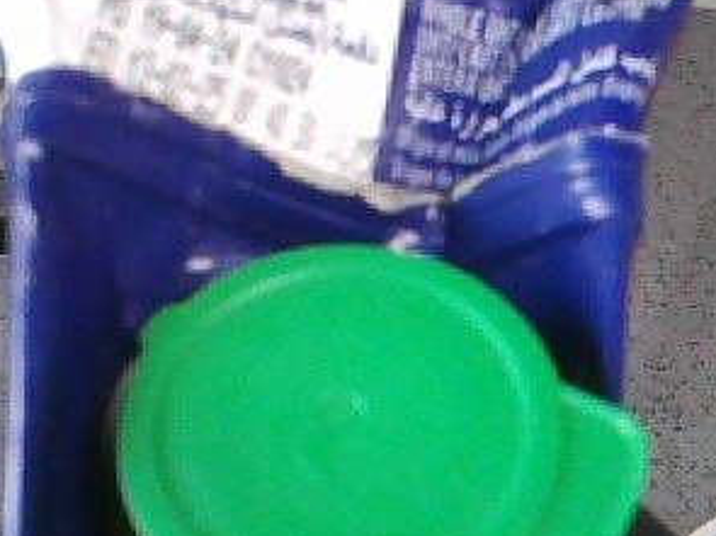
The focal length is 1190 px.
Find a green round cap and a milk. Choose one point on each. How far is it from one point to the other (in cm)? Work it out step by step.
Green round cap: at (348, 452), depth ~ 7.7 cm
Milk: at (326, 301), depth ~ 8.1 cm
Difference across the image ~ 1.0 cm
Depth difference = 8.1 - 7.7 = 0.4 cm
Total distance = sqrt(difference across the image**2 + depth difference**2) = sqrt(1.0**2 + 0.4**2) = 1.1 cm
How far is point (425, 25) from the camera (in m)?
0.09
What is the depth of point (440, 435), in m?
0.08
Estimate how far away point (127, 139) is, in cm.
8.3
